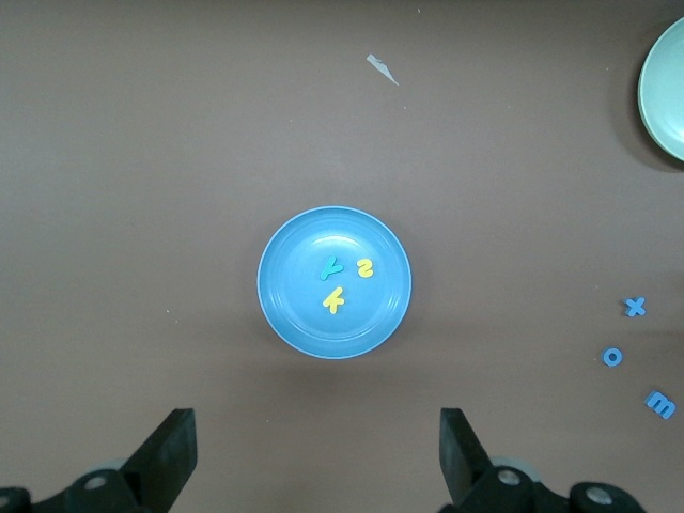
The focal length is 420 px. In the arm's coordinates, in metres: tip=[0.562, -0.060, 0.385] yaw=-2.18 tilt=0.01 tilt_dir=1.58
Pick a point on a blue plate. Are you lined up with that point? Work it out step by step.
Blue plate: at (333, 280)
Spot straight below the gripper: (340, 280)
Gap right in the picture ≈ -0.009 m
Gap up in the picture ≈ 0.001 m
Picture right, in the arm's axes = (cos(yaw), sin(yaw)) = (cos(-2.18), sin(-2.18)) = (-0.572, -0.820)
Picture up, in the arm's axes = (-sin(yaw), cos(yaw)) = (0.820, -0.572)
Move = gap right × picture right + gap up × picture up = -0.009 × (-0.572, -0.820) + 0.001 × (0.820, -0.572) = (0.006, 0.007) m
Goal = tip + move = (0.562, -0.060) + (0.006, 0.007) = (0.568, -0.053) m
Distance to move = √(0.006² + 0.007²) = 0.009 m
Lined up (within 0.02 m)? 0.009 < 0.02, so yes
